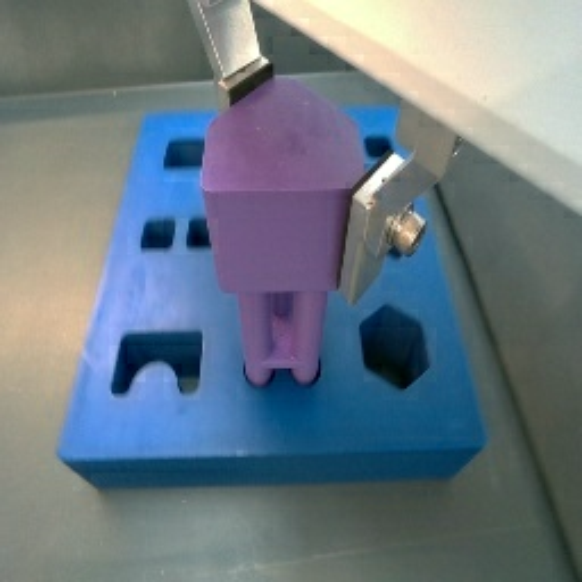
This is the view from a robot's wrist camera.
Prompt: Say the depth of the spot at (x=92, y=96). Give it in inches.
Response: about 16.4 inches

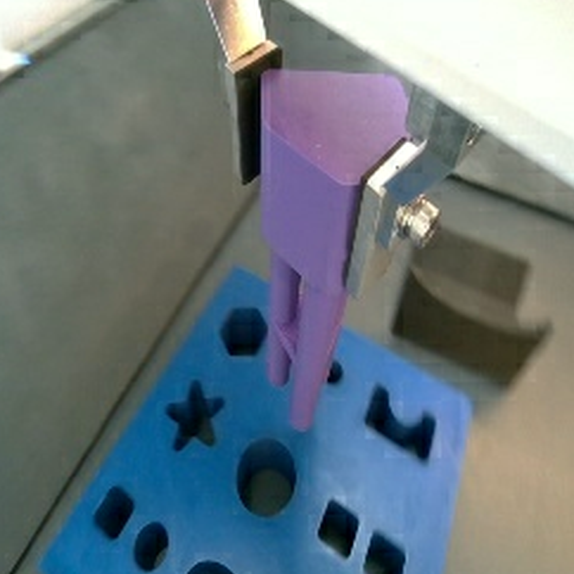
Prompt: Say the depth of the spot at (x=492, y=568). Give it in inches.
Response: about 11.1 inches

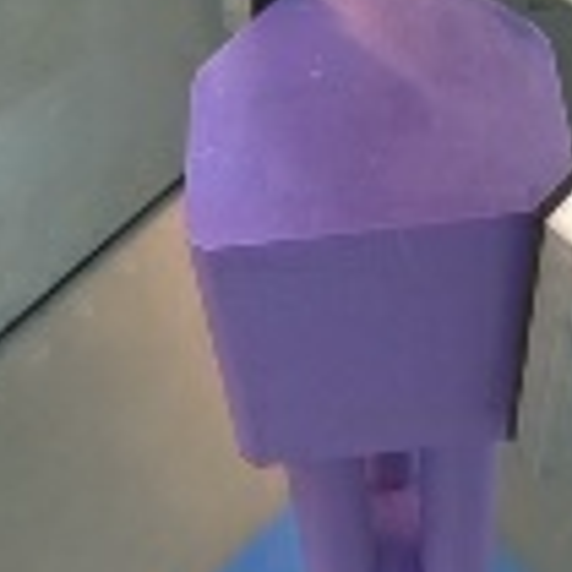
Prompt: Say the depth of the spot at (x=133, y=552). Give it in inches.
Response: about 18.3 inches

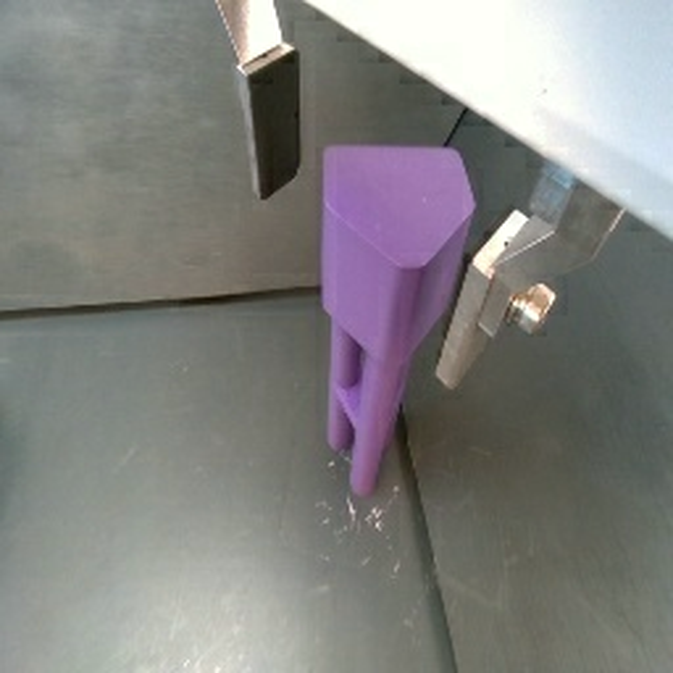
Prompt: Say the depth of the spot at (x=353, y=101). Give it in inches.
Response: about 11.7 inches

